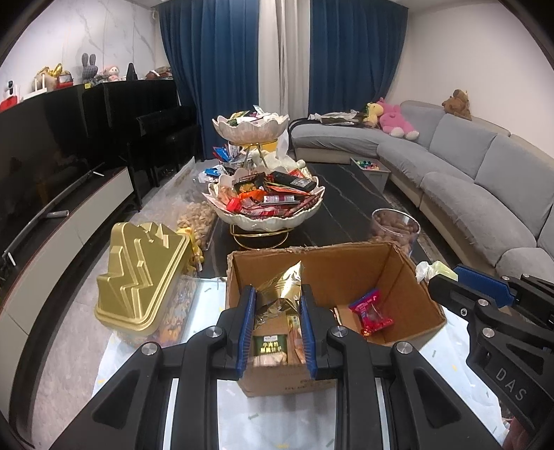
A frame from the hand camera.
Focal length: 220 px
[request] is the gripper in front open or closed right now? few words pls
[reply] Slightly open, nearly closed
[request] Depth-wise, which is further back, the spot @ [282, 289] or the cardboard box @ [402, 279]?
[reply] the cardboard box
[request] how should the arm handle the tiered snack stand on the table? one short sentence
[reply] Move it slowly and keep it upright so the loosely piled items don't fall off.
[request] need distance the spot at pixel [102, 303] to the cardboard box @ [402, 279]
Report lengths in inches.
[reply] approx. 17.0 inches
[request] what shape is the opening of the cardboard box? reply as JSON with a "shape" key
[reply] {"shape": "rectangular"}
